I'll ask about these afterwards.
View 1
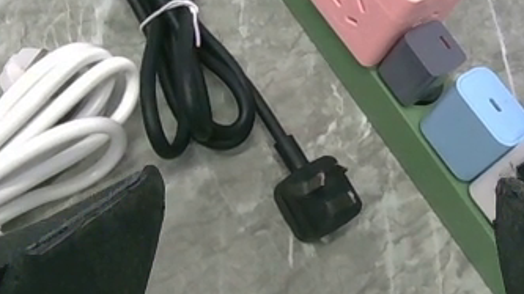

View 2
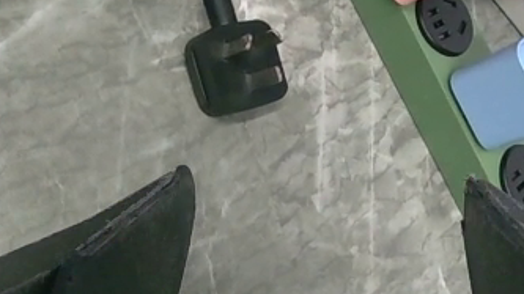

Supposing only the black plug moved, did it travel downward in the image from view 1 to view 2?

no

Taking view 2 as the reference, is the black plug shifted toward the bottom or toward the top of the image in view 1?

toward the bottom

